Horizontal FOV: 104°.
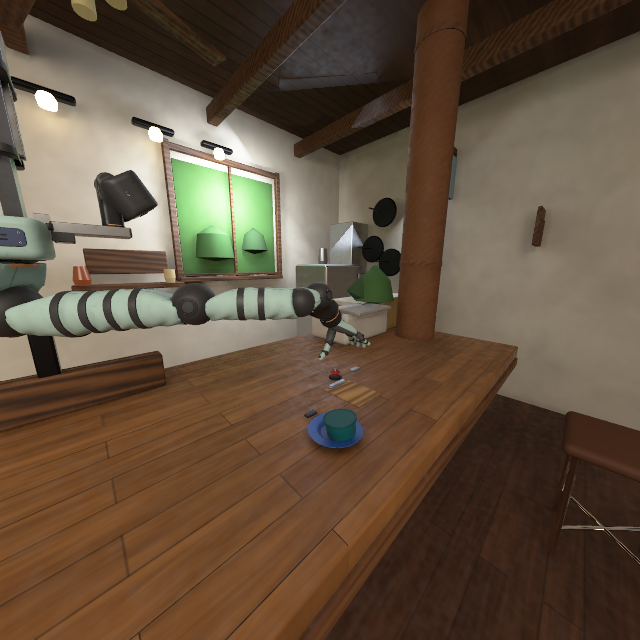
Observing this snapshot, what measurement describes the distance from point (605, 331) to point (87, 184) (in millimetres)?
4845

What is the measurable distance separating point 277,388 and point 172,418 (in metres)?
0.426

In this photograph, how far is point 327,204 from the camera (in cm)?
412.8

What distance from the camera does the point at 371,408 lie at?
1.004 meters

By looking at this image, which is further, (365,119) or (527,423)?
(365,119)

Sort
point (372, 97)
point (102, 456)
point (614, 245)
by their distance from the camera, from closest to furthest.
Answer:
point (102, 456) < point (614, 245) < point (372, 97)

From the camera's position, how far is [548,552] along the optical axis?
4.387 ft

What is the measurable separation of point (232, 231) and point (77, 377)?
8.161ft

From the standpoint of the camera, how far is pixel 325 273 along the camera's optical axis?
3218mm

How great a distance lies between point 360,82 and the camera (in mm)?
2495

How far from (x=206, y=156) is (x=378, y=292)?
240.1 centimetres

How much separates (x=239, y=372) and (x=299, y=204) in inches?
123.81

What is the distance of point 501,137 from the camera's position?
8.616 ft

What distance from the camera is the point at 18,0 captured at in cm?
140.5

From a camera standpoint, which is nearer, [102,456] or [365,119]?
[102,456]

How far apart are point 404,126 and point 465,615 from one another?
14.615 ft

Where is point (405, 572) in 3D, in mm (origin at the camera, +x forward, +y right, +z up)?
(1248, 429, -1267)

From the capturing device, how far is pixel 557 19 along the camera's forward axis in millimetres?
1596

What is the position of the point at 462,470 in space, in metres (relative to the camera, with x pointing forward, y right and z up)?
(1.872, 1.073, -1.133)

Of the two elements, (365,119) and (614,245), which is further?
(365,119)

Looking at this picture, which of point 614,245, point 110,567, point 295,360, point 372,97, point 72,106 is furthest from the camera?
point 372,97

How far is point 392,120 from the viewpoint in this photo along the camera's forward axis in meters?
3.145

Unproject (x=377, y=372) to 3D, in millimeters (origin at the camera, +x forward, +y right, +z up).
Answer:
(1343, 311, -284)
